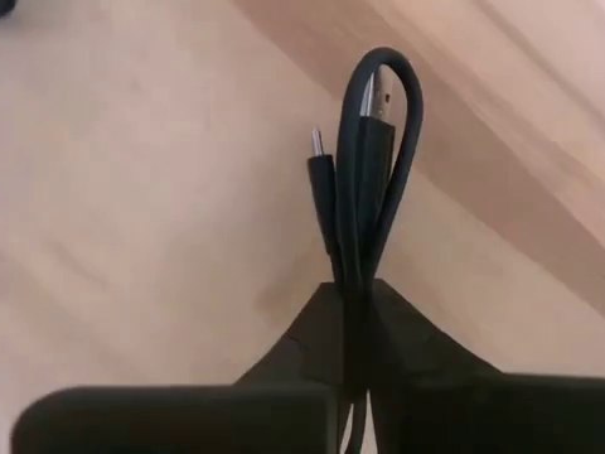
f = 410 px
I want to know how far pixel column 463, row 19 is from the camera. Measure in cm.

12.4 cm

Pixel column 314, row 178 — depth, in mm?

103 mm

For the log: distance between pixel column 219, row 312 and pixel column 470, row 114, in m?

0.104 m

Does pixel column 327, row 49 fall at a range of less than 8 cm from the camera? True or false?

false

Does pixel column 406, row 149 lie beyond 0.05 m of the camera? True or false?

true

